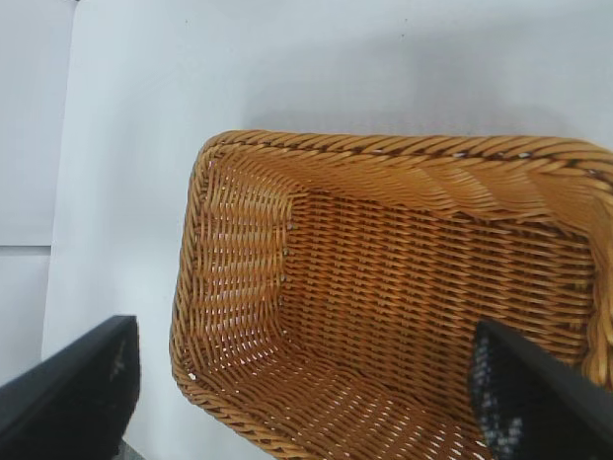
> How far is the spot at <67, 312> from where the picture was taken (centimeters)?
Roughly 68.8 centimeters from the viewpoint.
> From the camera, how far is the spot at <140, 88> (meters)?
Depth: 0.578 meters.
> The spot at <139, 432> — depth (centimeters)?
It's 55.9 centimeters away.
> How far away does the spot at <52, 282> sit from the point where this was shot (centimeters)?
72.3 centimeters.
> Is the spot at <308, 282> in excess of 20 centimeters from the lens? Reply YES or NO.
YES
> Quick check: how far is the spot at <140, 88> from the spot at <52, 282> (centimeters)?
My estimate is 32.6 centimeters.
